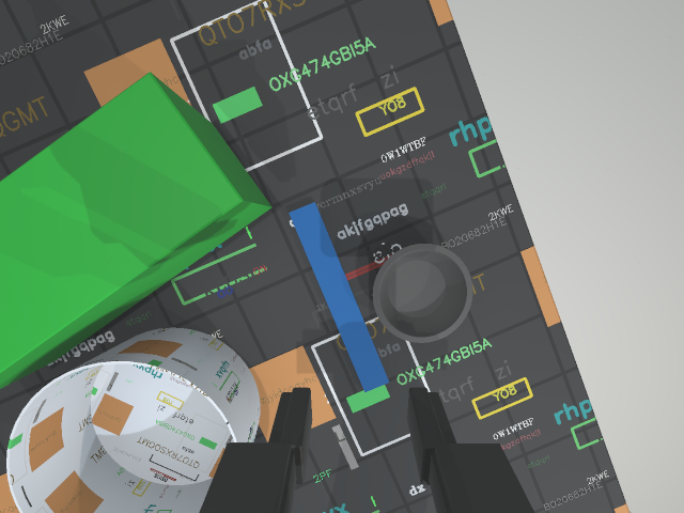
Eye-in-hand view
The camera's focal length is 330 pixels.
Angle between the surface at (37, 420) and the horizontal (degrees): 89°
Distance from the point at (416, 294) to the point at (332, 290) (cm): 5.5 cm
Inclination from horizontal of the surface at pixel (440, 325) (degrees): 63°
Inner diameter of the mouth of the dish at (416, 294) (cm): 5.5 cm
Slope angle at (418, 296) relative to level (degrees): 0°
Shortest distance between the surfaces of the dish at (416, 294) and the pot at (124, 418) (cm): 9.2 cm
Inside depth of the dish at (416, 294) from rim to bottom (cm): 1.4 cm
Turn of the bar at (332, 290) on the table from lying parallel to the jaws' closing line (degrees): 68°
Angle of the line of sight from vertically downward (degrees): 7°
